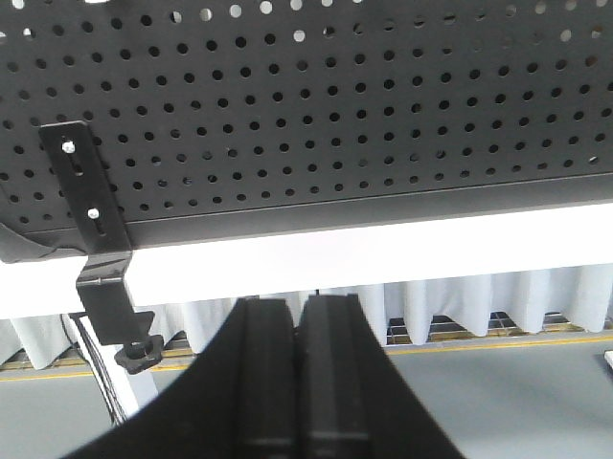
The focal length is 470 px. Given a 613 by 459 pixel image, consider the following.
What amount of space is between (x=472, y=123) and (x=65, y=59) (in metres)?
0.232

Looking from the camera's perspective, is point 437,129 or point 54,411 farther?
point 54,411

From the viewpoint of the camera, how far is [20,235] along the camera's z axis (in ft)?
1.006

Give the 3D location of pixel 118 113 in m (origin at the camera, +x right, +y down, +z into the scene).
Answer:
(-0.104, -0.056, 0.273)

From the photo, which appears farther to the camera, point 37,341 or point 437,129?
point 37,341

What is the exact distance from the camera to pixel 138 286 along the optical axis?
297 mm

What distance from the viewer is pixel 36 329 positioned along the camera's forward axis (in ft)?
4.205

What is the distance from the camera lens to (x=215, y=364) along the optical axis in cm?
8.1

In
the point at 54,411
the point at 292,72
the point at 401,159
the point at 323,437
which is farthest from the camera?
the point at 54,411

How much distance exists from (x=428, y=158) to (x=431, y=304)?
41.73 inches

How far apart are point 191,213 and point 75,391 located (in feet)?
3.970

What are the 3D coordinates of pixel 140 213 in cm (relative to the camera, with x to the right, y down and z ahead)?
(-10.1, 0.3, 30.2)

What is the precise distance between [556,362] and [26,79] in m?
1.335

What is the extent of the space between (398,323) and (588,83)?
1.107m

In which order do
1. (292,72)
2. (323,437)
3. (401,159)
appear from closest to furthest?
(323,437) < (292,72) < (401,159)

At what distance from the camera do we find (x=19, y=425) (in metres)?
1.197

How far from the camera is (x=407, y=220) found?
0.309 m

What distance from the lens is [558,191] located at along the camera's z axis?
0.302 meters

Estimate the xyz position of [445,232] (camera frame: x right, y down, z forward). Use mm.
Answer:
(96, 15, 305)

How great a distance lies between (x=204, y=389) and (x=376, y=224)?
0.244 metres

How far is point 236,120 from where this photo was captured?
27.3cm

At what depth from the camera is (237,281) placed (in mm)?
300

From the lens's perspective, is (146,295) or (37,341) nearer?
(146,295)
